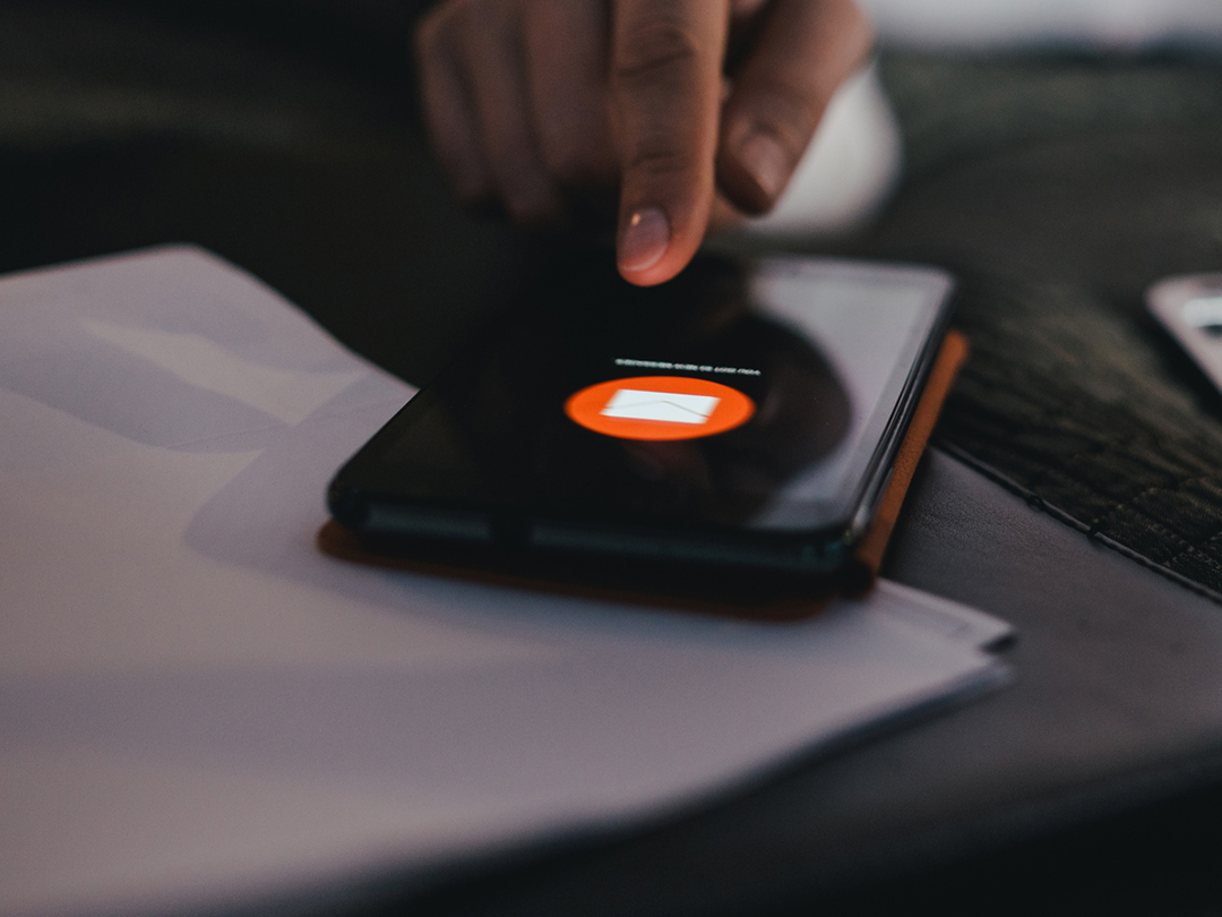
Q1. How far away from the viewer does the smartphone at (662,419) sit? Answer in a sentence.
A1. The depth of the smartphone at (662,419) is 22.8 centimetres.

